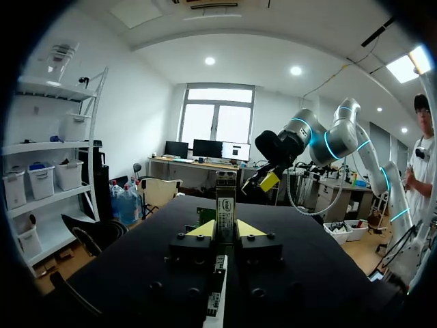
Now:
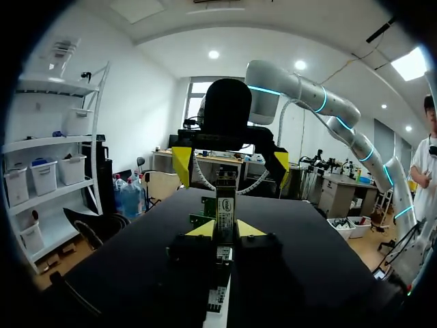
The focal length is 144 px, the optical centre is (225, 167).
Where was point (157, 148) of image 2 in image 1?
[153, 155]
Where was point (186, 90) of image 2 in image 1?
[183, 96]
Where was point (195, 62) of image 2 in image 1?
[191, 68]
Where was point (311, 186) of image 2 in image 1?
[307, 191]
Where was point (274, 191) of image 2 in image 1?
[271, 197]
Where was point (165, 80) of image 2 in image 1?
[162, 86]
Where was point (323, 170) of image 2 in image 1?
[319, 175]
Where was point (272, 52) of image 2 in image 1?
[268, 59]
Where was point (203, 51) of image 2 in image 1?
[199, 58]
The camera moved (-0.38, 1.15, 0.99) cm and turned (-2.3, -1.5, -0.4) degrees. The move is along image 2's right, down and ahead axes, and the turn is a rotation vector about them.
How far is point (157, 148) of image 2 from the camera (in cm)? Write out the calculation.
Same point in image 1: (153, 155)
Lens distortion: too large to triangulate
Depth ≈ 271.0 cm
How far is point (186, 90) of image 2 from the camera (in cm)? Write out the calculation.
Same point in image 1: (183, 96)
Lens distortion: too large to triangulate
Depth ≈ 308.3 cm
